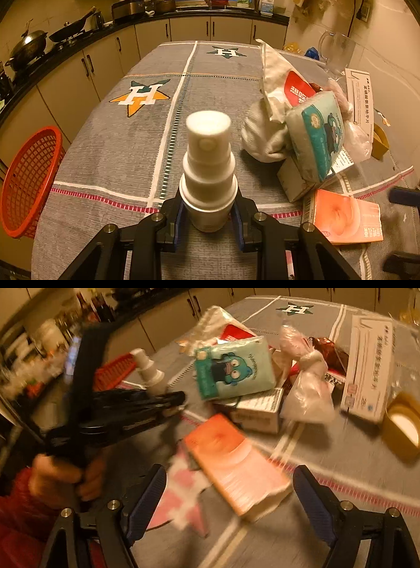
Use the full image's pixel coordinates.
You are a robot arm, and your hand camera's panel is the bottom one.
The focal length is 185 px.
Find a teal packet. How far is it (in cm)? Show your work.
Location: (234, 370)
Edge pixels: (195, 373), (271, 363)
Apparent size = √((271 − 195)² + (373 − 363)²) = 77 px
Actual size ≈ 7.5 cm
Distance = focal length × actual size / apparent size = 185 × 7.5 / 77 = 18.0 cm
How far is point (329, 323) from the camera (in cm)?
32.7
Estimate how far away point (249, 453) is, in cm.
15.0
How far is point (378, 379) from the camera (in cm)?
13.7
